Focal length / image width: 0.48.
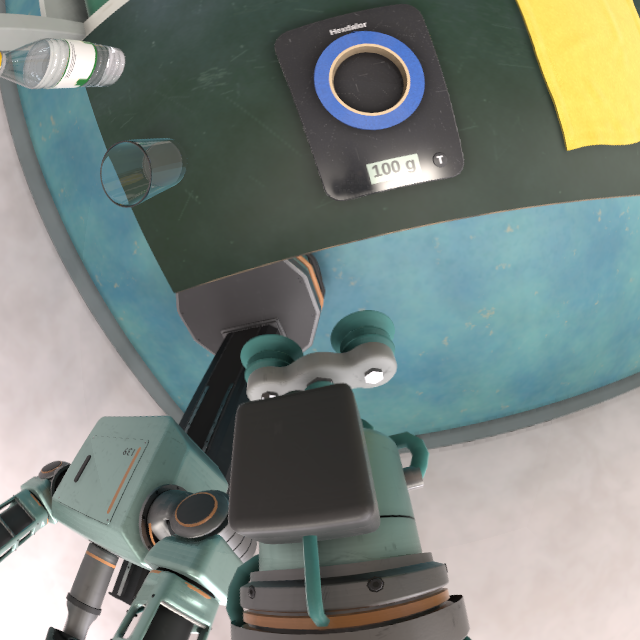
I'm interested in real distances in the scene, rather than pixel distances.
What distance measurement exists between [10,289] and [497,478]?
2.65 meters

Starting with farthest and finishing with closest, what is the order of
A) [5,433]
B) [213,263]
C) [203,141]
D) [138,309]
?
[138,309] → [5,433] → [213,263] → [203,141]

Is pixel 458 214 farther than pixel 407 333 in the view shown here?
No

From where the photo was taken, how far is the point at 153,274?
4.342 feet

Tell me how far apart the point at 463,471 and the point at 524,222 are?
4.401 ft

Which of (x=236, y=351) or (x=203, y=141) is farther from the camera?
(x=236, y=351)

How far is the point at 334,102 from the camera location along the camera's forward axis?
0.838 ft

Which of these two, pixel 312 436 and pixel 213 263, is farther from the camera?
pixel 213 263

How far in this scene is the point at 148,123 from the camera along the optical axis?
1.012 feet

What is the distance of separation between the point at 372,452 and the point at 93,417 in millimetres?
1726

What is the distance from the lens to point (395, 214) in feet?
1.17

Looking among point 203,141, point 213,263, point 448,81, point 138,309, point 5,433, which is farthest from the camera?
point 138,309

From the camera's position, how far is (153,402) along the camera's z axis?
1695 millimetres

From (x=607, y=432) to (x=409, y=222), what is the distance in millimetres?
2010

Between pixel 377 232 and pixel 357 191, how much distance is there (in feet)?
0.21

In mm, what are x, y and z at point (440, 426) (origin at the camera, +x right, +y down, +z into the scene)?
(747, 660, 1718)

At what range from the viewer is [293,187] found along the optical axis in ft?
1.16

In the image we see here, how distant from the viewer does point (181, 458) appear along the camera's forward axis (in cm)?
43.7

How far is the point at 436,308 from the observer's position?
1.27m

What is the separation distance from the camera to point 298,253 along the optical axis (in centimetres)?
40.2

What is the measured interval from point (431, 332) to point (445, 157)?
3.737 feet

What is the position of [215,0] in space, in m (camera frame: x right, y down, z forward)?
(-0.128, -0.392, 0.210)

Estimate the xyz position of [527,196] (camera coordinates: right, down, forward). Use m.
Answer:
(0.272, -0.162, 0.314)
